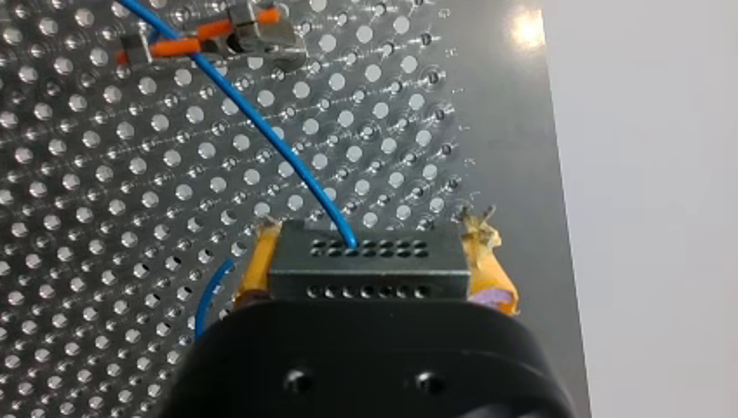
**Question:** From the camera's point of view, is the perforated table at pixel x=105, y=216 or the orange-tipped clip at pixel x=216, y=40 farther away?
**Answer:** perforated table

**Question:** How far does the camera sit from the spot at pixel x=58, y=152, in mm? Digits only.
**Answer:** 295

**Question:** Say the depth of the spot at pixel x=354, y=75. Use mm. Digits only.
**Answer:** 285

